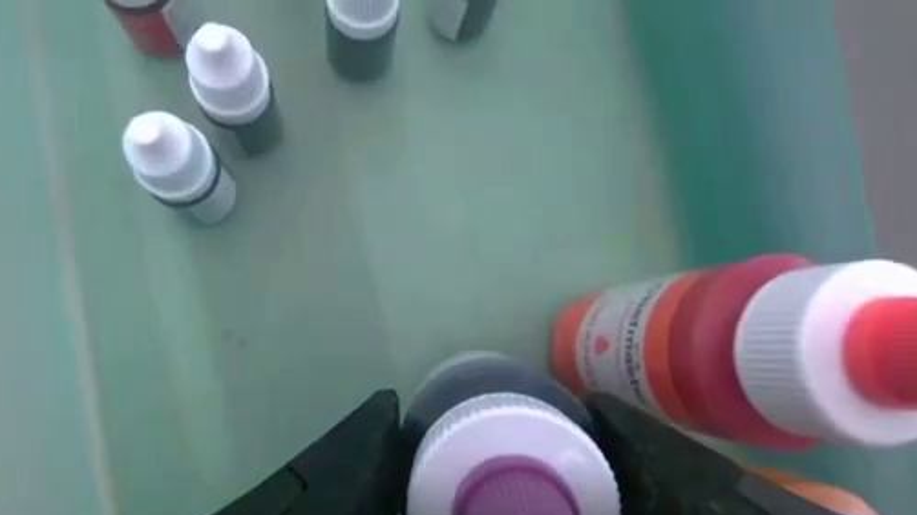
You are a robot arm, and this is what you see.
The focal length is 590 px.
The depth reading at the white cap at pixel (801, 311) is 8.4 centimeters.
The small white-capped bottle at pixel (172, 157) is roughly 1.7 centimeters across.
